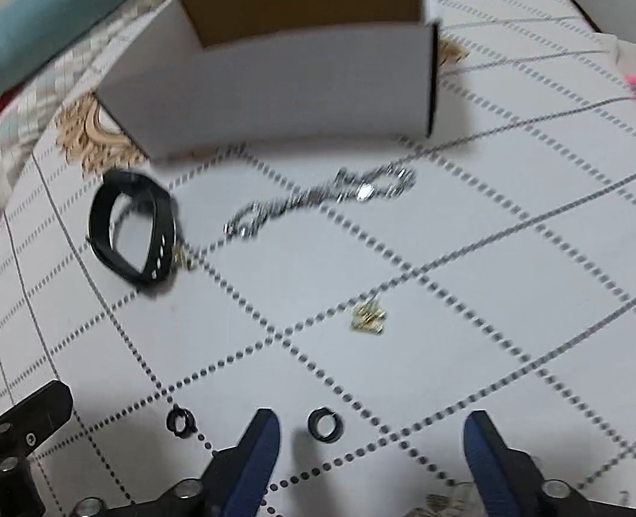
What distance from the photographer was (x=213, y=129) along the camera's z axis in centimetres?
19.5

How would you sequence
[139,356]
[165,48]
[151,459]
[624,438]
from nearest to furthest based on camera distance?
1. [624,438]
2. [151,459]
3. [139,356]
4. [165,48]

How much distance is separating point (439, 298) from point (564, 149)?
0.389 ft

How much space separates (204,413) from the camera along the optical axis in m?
0.144

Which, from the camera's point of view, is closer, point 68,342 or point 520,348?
point 520,348

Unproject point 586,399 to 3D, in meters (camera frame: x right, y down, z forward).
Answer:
(0.109, 0.054, 0.110)

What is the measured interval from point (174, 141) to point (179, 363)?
0.131m

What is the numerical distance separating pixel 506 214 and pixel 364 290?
0.251ft

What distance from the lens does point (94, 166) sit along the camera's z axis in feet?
0.802

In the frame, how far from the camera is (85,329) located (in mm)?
180

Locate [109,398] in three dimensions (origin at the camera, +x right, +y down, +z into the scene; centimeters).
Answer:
(-11.3, 6.6, 15.9)

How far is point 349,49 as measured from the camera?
138mm

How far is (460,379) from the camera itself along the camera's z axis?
0.418 feet

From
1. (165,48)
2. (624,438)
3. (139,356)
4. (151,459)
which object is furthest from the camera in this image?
(165,48)

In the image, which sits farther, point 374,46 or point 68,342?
point 68,342

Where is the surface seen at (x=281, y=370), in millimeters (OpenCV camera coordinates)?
(-16, 46, 145)

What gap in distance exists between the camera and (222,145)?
0.680 ft

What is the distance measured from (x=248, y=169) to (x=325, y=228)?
0.203ft

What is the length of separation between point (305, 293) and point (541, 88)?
197mm

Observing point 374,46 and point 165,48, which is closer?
point 374,46

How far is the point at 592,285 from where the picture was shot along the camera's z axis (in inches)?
5.11

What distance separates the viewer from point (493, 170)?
165mm

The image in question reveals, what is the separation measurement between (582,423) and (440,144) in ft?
0.494
